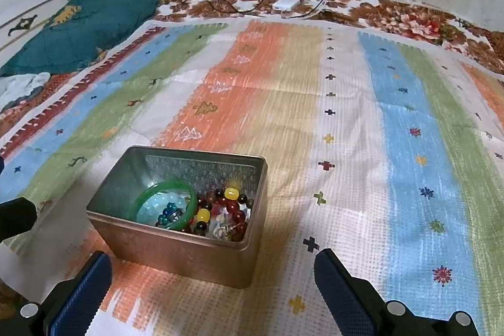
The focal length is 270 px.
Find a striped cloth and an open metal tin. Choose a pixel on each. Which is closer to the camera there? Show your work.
Striped cloth: pixel (413, 168), depth ~ 27.7 cm
Open metal tin: pixel (173, 250), depth ~ 19.9 cm
Comparison: 19.9 < 27.7
Answer: open metal tin
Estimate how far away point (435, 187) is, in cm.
25.1
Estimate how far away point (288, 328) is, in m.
0.18
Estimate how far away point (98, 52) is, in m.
0.66
